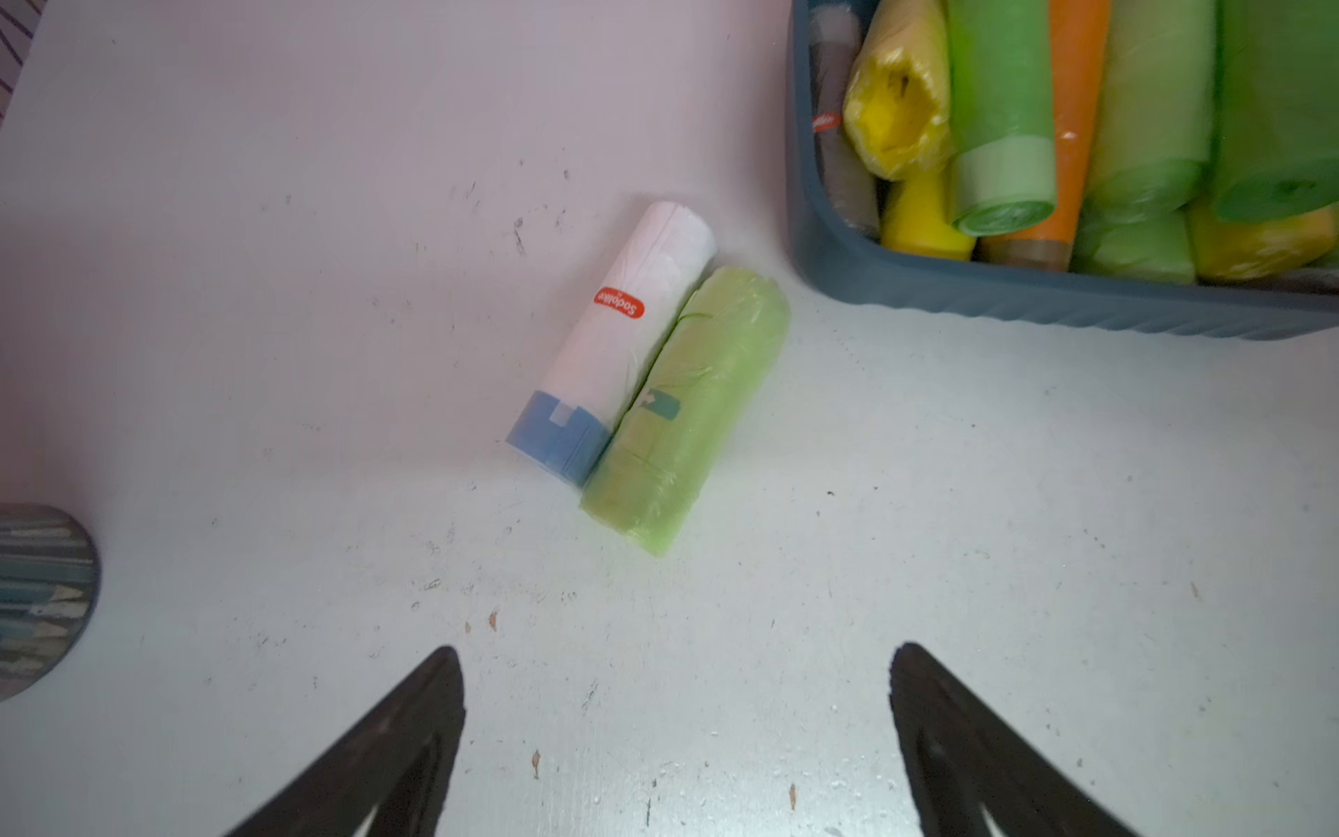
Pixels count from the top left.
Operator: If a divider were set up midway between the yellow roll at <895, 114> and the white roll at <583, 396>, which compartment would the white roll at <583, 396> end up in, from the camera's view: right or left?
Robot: left
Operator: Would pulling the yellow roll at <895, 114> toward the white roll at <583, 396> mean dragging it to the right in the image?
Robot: no
